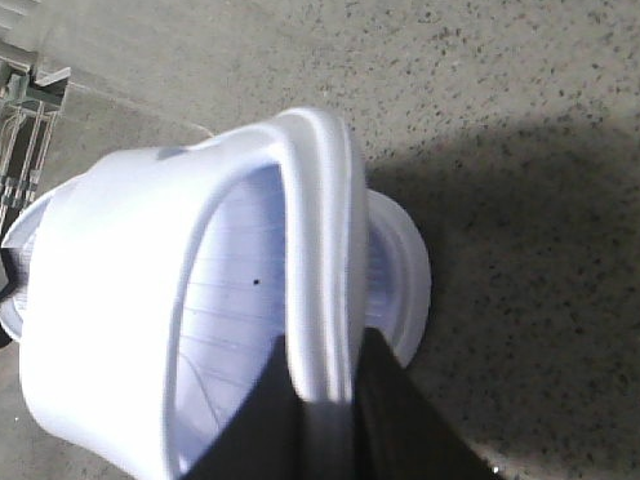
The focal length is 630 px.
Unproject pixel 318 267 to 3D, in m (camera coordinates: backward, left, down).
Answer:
(-0.100, 0.000, 0.004)

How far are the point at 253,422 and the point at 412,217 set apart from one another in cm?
17.7

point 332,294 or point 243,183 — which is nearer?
point 332,294

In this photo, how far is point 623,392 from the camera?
0.569 feet

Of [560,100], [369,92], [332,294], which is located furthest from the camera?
[369,92]

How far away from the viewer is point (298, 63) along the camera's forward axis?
35.5cm

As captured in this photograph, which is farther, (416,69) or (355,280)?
(416,69)

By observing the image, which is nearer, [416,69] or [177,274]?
[177,274]

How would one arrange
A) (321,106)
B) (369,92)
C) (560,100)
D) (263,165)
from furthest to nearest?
(321,106)
(369,92)
(560,100)
(263,165)

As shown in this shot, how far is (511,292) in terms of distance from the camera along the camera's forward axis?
0.683 ft

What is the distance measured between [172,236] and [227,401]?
0.054 m

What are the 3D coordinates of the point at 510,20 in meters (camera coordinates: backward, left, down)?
(-0.236, -0.072, -0.083)

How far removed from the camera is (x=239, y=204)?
17.1 cm

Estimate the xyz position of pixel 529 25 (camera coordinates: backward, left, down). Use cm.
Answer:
(-22.8, -7.7, -7.9)

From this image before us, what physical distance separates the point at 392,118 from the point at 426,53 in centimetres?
3.1

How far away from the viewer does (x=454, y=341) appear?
0.222 metres

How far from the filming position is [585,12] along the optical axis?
0.210 meters

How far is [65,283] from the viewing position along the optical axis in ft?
0.568

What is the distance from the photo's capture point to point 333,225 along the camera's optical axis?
0.341 ft

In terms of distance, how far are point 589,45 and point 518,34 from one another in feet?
0.105

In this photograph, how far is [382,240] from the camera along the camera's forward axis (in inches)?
8.87

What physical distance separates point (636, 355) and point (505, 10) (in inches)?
5.42

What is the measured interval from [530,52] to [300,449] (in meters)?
0.190
